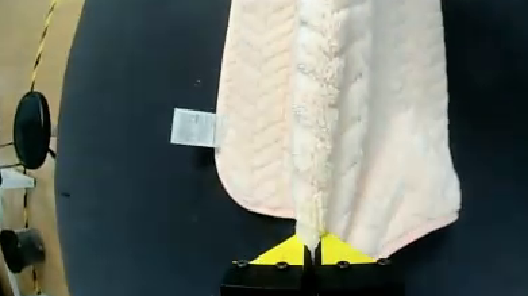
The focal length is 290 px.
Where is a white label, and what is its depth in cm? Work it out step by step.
Location: (192, 129)
Edges: (192, 145), (196, 111)
Size in the image = √((196 - 192)² + (145 - 111)²) = 34 px
Physical size ≈ 3.1 cm
Depth = focal length × physical size / size in the image = 290 × 3.1 / 34 = 26.4 cm
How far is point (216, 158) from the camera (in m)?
0.24
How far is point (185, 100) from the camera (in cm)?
25.6
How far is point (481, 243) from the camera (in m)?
0.23
